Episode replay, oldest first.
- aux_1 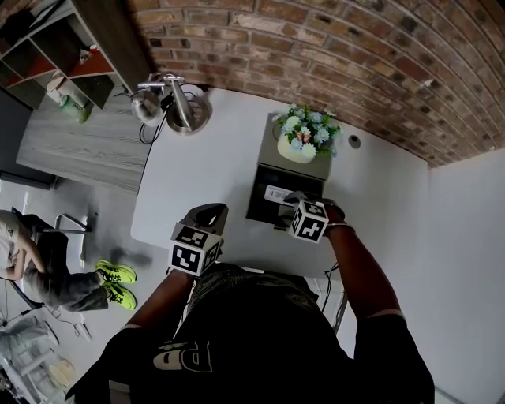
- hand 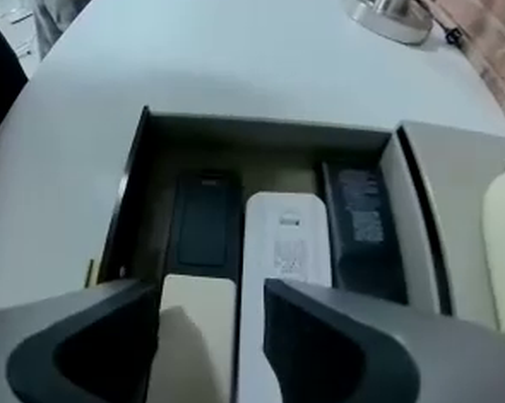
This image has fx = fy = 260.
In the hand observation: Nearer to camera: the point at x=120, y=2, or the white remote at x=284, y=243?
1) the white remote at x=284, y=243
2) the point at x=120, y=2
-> 1) the white remote at x=284, y=243
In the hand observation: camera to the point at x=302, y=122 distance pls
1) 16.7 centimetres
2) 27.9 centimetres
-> 1) 16.7 centimetres
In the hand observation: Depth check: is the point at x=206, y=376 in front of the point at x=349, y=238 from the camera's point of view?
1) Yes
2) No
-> 1) Yes
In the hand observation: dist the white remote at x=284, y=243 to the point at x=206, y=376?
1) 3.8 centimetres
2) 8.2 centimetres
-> 2) 8.2 centimetres
